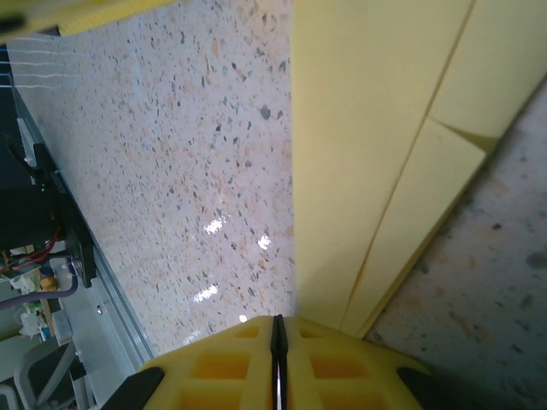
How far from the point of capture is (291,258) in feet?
0.293

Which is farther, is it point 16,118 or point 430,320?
point 16,118

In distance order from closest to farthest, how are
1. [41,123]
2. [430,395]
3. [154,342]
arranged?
[430,395] < [154,342] < [41,123]

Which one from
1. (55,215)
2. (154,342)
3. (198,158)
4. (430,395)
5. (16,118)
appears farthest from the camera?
(16,118)

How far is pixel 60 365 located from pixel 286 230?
5.961 ft

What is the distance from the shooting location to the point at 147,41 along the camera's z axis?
0.412 ft

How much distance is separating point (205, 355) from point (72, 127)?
261 millimetres

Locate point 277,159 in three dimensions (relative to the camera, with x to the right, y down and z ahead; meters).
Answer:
(0.001, -0.012, 0.085)

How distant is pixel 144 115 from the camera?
0.144 meters

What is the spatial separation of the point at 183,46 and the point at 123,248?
0.160 meters

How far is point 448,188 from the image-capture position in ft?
0.169

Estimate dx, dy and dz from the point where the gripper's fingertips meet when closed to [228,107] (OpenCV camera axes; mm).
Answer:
(-15, -64, 2)

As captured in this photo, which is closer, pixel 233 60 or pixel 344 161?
pixel 344 161

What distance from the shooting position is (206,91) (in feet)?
0.337

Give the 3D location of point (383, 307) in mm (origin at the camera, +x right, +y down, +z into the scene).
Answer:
(23, 21, 69)

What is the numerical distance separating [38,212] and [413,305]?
1.246 ft

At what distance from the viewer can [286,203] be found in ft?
0.281

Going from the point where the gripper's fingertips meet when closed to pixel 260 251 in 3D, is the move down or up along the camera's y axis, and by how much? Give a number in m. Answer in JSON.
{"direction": "up", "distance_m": 0.022}

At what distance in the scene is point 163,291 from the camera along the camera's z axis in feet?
0.588

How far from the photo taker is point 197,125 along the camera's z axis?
11.1 centimetres

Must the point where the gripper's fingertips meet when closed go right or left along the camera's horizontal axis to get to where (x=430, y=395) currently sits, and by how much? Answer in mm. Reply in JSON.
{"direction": "right", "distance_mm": 24}

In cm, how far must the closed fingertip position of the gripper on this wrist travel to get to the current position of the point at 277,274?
1.6

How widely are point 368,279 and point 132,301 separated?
216mm

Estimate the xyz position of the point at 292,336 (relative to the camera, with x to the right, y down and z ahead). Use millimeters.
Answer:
(4, 29, 75)

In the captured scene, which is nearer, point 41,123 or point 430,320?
point 430,320

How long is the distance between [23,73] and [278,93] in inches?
18.65

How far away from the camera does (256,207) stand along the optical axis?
0.316ft
